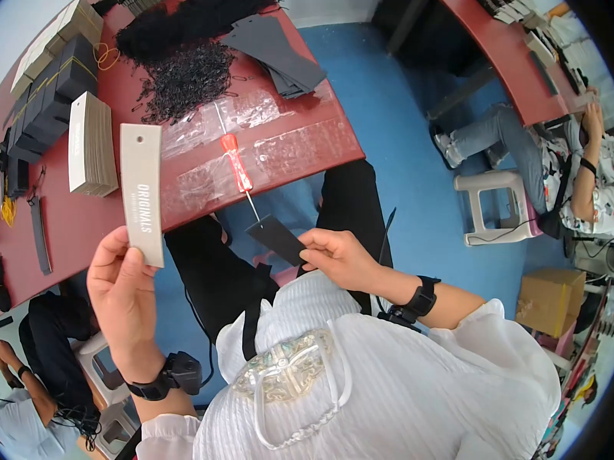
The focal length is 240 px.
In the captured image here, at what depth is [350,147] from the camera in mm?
239

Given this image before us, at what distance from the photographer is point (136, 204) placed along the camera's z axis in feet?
0.467

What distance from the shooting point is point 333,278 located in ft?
0.925

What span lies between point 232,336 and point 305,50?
0.458m

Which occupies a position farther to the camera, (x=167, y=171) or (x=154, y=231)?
(x=167, y=171)

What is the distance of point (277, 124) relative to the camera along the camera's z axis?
231 mm

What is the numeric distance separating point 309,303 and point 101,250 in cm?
29.2

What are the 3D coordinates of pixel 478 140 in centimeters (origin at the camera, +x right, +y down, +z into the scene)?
(73.4, -36.4, 74.3)

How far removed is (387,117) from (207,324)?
1085 millimetres

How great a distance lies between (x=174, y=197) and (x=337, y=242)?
0.193 meters

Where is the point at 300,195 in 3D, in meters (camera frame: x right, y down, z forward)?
(-0.025, -0.137, 0.932)

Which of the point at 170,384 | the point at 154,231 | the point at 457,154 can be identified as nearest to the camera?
the point at 154,231

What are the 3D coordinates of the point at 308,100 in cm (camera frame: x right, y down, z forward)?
(0.5, -14.3, 23.3)

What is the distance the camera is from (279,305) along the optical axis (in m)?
0.366

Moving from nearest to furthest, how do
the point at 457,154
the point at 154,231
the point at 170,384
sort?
the point at 154,231, the point at 170,384, the point at 457,154

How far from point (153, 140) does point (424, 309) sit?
342 mm

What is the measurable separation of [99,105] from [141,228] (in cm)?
20.8

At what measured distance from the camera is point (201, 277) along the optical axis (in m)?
0.448

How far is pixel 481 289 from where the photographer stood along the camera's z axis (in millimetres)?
997

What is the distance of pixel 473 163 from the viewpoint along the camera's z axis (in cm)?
98.8

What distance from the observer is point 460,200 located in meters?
1.060

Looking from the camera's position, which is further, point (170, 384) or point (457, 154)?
point (457, 154)
